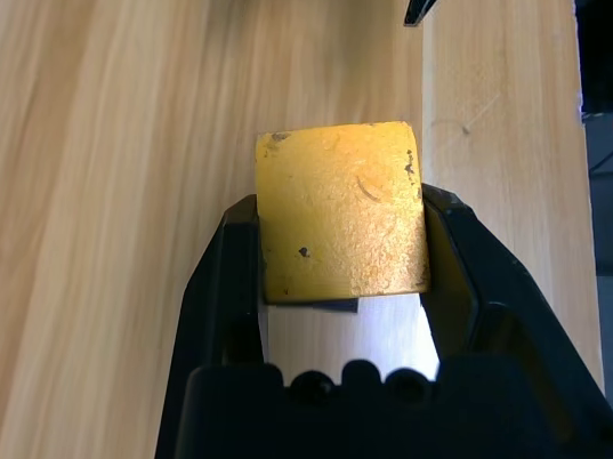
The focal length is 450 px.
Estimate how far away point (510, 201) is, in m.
0.25
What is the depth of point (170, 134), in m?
0.27
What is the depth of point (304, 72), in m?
0.28
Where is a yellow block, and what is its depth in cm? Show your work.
Pixel: (338, 187)
Edges: (333, 127), (348, 297)
Span in pixels = sqrt((348 - 333)**2 + (297 - 127)**2) = 171 px
True span ~ 4.1 cm
Depth = focal length * true span / span in pixels = 450 * 4.1 / 171 = 10.8 cm
